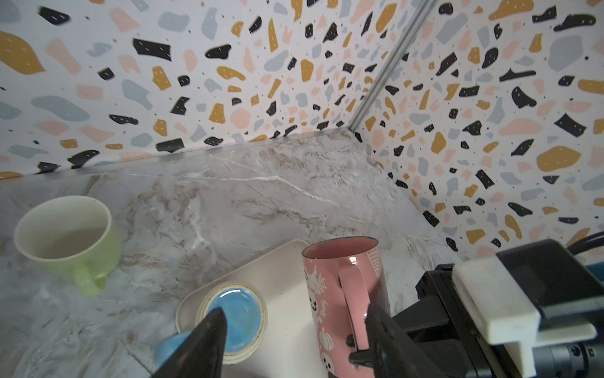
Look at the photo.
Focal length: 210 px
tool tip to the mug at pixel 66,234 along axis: 19 cm
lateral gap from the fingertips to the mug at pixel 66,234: 32 cm to the left
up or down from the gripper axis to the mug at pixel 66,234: down
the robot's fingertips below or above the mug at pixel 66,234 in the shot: below
